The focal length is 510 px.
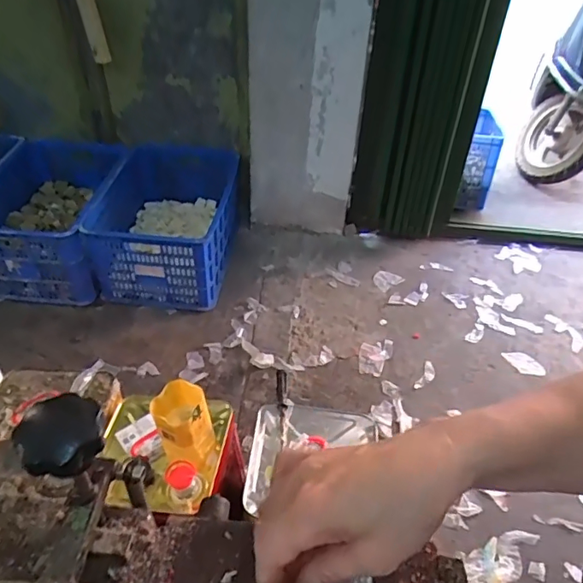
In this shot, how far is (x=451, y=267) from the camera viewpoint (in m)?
2.061

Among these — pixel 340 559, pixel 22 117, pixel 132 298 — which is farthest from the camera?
pixel 22 117

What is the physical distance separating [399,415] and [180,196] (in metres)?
1.241

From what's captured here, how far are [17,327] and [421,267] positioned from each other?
4.813 feet

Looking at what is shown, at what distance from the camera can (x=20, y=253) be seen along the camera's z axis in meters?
1.614

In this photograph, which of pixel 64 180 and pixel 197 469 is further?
pixel 64 180

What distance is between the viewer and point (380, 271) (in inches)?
77.21

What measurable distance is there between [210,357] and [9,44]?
1293 millimetres

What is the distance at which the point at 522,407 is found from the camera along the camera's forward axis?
28.6cm

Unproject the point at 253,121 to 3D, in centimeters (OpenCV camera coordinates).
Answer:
(-13.2, -58.9, 176.6)

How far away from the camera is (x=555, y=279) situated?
209.6 cm

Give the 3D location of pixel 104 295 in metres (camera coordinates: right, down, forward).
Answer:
(-0.633, 0.013, 1.726)

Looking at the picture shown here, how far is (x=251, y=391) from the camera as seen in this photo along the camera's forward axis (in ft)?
4.978

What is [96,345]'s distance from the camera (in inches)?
61.57

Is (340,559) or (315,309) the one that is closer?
(340,559)

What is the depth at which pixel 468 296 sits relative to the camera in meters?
1.919

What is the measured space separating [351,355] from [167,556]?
134.5 centimetres

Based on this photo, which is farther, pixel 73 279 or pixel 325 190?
pixel 325 190

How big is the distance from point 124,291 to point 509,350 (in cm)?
132.9

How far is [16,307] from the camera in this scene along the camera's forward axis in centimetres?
170.6

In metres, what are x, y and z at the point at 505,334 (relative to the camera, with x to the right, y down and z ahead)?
(0.753, 0.152, 1.791)

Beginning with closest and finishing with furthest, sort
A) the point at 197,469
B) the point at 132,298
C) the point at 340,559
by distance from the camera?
1. the point at 340,559
2. the point at 197,469
3. the point at 132,298

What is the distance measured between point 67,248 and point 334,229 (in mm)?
1014
